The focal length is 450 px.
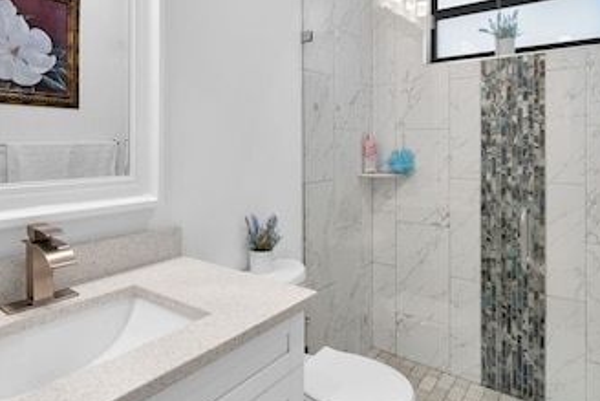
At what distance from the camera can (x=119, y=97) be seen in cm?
129

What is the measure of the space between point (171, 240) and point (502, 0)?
199 centimetres

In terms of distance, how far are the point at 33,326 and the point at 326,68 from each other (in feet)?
5.27

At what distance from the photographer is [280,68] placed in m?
1.87

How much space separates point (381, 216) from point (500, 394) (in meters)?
1.01

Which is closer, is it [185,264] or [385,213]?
[185,264]

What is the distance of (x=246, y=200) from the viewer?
5.81 ft

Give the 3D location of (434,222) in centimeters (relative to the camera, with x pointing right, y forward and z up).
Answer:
(71, 249, -10)

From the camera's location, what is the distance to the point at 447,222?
8.05ft

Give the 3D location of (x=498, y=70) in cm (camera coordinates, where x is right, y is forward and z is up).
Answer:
(97, 222, 66)

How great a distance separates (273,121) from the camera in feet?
6.12

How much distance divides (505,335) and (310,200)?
1.19 metres

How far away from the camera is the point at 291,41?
1927mm

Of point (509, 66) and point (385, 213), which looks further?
point (385, 213)

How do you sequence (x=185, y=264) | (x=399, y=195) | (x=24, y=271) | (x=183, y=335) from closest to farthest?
(x=183, y=335)
(x=24, y=271)
(x=185, y=264)
(x=399, y=195)

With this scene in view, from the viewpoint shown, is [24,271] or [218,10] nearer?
[24,271]

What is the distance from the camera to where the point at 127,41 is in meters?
1.27

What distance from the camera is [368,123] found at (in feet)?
8.23

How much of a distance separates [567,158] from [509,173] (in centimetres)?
25

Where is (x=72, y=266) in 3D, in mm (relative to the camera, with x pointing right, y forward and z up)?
(-612, 1199, -169)

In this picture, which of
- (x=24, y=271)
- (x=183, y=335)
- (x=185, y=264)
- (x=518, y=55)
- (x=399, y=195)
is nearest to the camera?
(x=183, y=335)

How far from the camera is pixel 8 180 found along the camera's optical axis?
3.47 feet

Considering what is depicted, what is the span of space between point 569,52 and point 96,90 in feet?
6.60
